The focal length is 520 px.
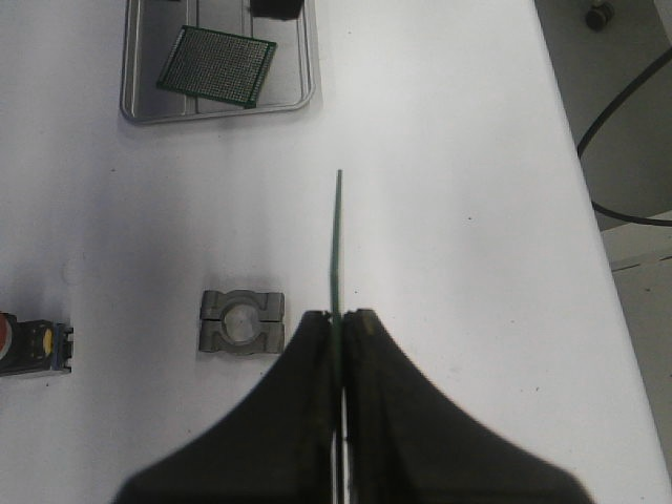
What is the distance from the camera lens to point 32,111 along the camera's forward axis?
1.343 ft

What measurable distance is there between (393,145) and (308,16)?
137 millimetres

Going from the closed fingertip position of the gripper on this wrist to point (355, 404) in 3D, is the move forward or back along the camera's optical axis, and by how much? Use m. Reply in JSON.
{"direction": "back", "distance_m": 0.025}

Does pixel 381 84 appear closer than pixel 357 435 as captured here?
No

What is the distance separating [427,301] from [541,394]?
87 millimetres

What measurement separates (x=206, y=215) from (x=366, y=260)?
120 mm

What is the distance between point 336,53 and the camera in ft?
1.356

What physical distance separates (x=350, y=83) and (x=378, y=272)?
153mm

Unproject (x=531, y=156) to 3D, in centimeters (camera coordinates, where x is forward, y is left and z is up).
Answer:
(37.4, -14.0, 5.3)

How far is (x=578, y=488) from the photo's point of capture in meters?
0.052

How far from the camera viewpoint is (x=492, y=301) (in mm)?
340

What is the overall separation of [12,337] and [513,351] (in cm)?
29.2

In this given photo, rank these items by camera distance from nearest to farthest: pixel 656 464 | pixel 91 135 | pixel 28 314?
pixel 656 464 < pixel 28 314 < pixel 91 135

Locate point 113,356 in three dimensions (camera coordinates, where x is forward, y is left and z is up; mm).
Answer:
(340, 145, -82)

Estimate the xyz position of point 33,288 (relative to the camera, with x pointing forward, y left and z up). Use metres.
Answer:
(0.358, 0.208, -0.039)

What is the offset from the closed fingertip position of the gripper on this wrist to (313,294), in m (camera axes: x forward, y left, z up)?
(0.233, 0.015, -0.010)

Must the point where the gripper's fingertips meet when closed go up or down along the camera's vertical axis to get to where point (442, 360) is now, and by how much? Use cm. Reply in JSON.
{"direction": "down", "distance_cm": 4.9}

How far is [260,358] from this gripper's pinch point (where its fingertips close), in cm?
23.1

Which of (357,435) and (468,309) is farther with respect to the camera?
(468,309)

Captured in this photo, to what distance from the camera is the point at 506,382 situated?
323 mm

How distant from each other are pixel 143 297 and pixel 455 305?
210 mm

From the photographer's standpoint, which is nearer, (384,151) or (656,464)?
(656,464)

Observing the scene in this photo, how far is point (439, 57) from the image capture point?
1.335ft

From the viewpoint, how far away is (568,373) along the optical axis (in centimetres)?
32.2

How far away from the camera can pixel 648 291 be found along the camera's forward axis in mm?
717

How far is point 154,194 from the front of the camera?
381 mm

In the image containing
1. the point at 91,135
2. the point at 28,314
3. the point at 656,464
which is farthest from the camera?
the point at 91,135
